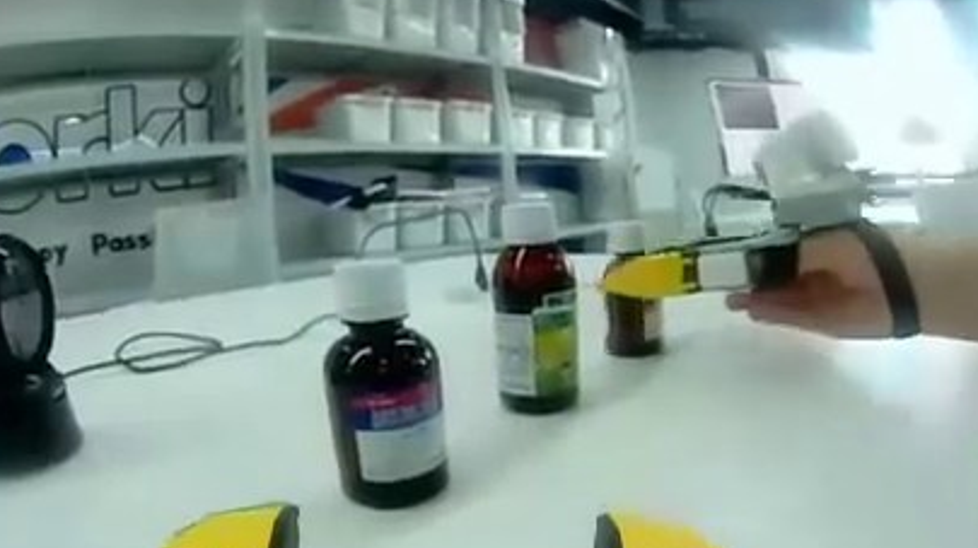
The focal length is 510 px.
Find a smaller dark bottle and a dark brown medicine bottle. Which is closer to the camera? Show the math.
Smaller dark bottle: pixel (382, 363), depth: about 20.9 cm
Dark brown medicine bottle: pixel (534, 276), depth: about 28.3 cm
Compare the depths: 20.9 < 28.3
Answer: smaller dark bottle
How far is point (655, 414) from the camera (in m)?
0.281
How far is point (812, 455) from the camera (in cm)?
19.5
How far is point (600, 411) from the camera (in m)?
0.297
